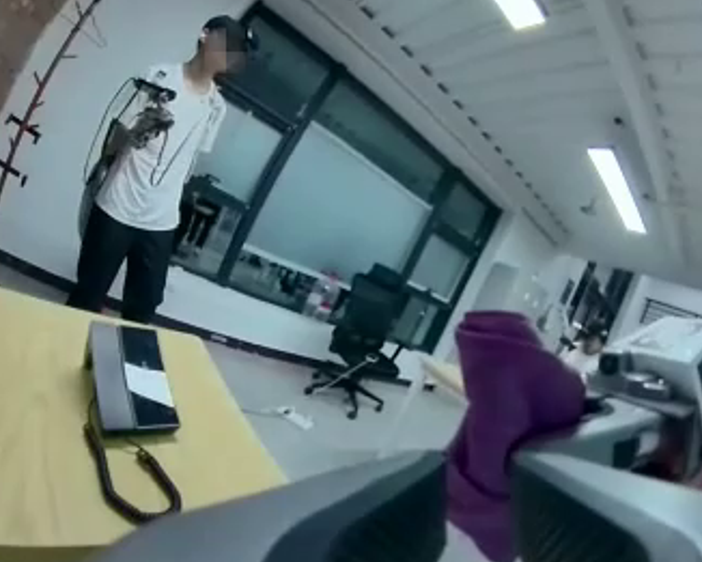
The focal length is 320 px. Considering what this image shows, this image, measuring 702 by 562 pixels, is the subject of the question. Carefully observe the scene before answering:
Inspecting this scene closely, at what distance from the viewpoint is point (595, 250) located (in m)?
3.609

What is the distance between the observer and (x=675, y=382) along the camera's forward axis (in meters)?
0.136

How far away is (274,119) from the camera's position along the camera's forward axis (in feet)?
8.843

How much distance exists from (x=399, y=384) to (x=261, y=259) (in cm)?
192.0

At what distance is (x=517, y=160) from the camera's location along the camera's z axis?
9.964 feet

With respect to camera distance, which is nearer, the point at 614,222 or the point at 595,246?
the point at 614,222

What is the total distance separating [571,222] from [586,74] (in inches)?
99.24

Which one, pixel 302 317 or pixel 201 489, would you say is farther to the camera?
pixel 302 317

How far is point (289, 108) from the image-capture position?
274.3 cm

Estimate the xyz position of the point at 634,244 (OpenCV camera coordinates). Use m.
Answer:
(3.313, -0.511, 2.886)

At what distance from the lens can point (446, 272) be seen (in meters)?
3.853

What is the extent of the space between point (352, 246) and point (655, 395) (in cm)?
316.9

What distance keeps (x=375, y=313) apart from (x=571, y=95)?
2.310 m

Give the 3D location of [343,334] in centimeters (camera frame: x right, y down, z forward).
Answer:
(-7.0, 43.7, 271.4)

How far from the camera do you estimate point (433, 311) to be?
4.002 metres

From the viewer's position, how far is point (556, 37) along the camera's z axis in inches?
56.55

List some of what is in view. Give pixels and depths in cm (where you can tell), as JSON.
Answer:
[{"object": "telephone", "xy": [130, 384]}, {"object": "cloth", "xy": [507, 405], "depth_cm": 14.1}]
